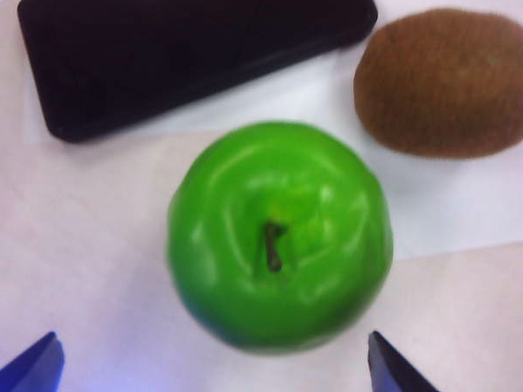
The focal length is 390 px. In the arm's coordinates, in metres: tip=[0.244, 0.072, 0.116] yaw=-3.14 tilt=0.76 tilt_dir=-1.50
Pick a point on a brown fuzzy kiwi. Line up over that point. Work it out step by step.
Brown fuzzy kiwi: at (439, 80)
Spot straight below the gripper: (225, 323)
Error right in the picture ~ 0.071 m
Error up in the picture ~ 0.082 m
Picture right, in the arm's axes = (cos(yaw), sin(yaw)) = (cos(-3.14), sin(-3.14)) = (-1.000, -0.002)
Picture up, in the arm's axes = (-sin(yaw), cos(yaw)) = (0.002, -1.000)
Move = error right * picture right + error up * picture up = 0.071 * (-1.000, -0.002) + 0.082 * (0.002, -1.000) = (-0.071, -0.082) m
New position = tip + move = (0.244, 0.072) + (-0.071, -0.082) = (0.173, -0.010) m
Distance to move = sqrt((-0.071)**2 + (-0.082)**2) = 0.108 m
Lined up before the move (within 0.02 m)? 0.108 >= 0.02, so no
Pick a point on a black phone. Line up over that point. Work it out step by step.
Black phone: at (120, 53)
Spot straight below the gripper: (225, 323)
Error right in the picture ~ -0.064 m
Error up in the picture ~ 0.118 m
Picture right, in the arm's axes = (cos(yaw), sin(yaw)) = (cos(-3.14), sin(-3.14)) = (-1.000, -0.002)
Picture up, in the arm's axes = (-sin(yaw), cos(yaw)) = (0.002, -1.000)
Move = error right * picture right + error up * picture up = -0.064 * (-1.000, -0.002) + 0.118 * (0.002, -1.000) = (0.064, -0.118) m
New position = tip + move = (0.244, 0.072) + (0.064, -0.118) = (0.308, -0.046) m
Distance to move = sqrt(0.064**2 + (-0.118)**2) = 0.134 m
Lined up before the move (within 0.02 m)? 0.134 >= 0.02, so no
